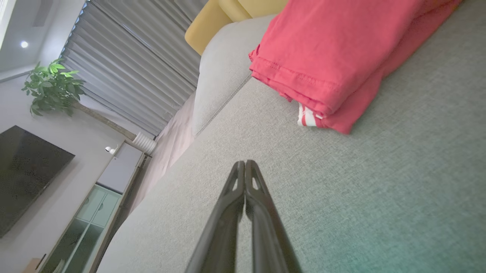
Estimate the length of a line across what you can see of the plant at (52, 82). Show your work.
True size ≈ 71.0 cm
Opposite edges: (52, 61), (53, 110)
Size in pixels = √((53 − 52)² + (110 − 61)²) = 49 px
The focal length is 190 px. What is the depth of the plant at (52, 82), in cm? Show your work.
Distance from the camera = focal length × true size / size in pixels = 190 × 71.0 / 49 = 275.3 cm
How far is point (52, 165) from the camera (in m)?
2.109
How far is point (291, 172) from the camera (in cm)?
17.1
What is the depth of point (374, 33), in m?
0.138
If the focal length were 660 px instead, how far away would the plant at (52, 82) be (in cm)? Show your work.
Distance from the camera = focal length × true size / size in pixels = 660 × 71.0 / 49 = 956.3 cm
